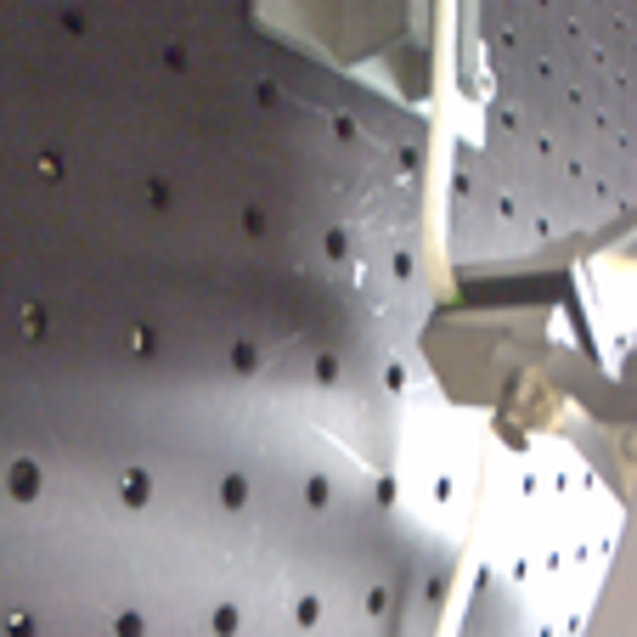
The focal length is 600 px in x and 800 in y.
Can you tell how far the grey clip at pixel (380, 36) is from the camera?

0.137 meters

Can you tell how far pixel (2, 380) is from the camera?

0.105 meters

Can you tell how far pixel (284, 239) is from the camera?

0.144 meters

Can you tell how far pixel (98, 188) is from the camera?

0.117 meters

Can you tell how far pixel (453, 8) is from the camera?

0.142 meters

